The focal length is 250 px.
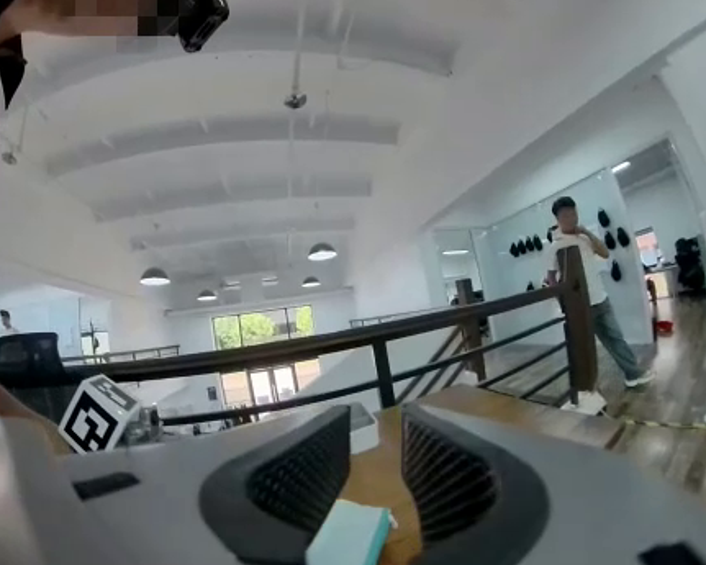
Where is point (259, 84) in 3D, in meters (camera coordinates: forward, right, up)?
(2.233, -1.073, 2.173)

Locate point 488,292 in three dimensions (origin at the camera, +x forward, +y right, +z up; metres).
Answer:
(3.990, 2.403, -0.179)

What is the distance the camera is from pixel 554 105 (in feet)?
3.919

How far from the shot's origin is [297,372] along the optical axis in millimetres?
6464

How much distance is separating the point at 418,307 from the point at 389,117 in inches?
116.74

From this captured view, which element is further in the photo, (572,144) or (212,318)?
(212,318)

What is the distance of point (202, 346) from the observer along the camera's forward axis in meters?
5.765

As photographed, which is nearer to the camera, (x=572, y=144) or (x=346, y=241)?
(x=572, y=144)

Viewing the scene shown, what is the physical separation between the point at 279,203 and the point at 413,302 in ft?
10.357

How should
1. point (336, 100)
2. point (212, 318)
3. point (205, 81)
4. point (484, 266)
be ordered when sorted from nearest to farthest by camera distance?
point (205, 81) → point (336, 100) → point (484, 266) → point (212, 318)

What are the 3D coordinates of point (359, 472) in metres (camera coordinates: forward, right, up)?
(0.433, 0.007, -0.388)

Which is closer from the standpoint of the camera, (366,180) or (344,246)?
(366,180)

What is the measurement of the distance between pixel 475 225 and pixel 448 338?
8.883ft

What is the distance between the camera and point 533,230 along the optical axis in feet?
10.909

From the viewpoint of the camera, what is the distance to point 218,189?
13.356 feet

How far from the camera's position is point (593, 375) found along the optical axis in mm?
1270

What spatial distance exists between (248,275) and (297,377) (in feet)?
9.821

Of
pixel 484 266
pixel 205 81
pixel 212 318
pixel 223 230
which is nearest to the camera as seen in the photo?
pixel 205 81

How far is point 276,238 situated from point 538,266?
18.063 ft

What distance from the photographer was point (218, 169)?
351.3 cm

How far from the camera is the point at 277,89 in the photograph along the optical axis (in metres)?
2.354

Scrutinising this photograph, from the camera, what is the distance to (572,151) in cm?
230.3

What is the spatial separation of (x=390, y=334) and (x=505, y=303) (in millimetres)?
665
